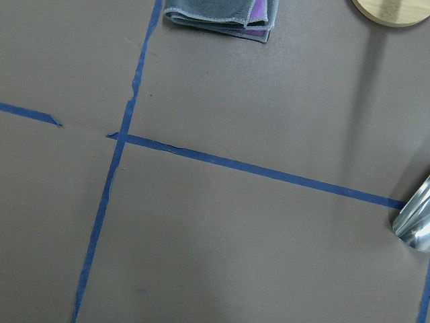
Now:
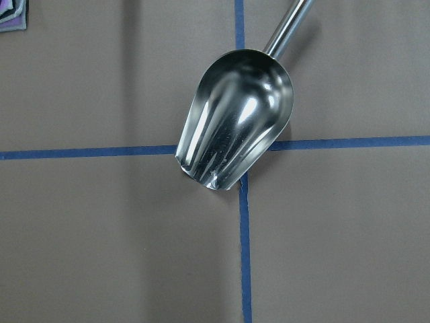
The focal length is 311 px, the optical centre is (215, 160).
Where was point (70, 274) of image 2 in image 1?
[256, 290]
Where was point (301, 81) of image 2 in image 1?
out of view
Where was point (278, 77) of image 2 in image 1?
out of view
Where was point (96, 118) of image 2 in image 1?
[315, 151]
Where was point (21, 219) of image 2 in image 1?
[218, 225]
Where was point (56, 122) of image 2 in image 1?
[276, 142]
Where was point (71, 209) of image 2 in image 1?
[271, 229]
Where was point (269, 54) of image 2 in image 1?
out of view
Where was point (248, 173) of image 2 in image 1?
out of view
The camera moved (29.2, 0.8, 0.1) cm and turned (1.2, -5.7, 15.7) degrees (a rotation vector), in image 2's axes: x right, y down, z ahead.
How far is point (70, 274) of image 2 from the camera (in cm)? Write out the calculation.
Match in image 1: (256, 290)
Lens distortion: small
Corrected for the turn = (256, 290) rotated by (-1.2, 5.7, -15.7) degrees = (324, 280)
Parallax in x = 324 - 70 = 254 px
Pixels from centre = 324 - 215 = 109 px
Depth = (focal length * move right - pixels from centre * move ahead) / parallax = (311 * 29.2 - 109 * 0.1) / 254 = (9081.2 - 10.9) / 254 = 9070.3 / 254 = 35.7 cm
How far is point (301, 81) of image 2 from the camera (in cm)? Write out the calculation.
Match in image 1: out of view, so can't triangulate
Depth by eye: about 34.1 cm
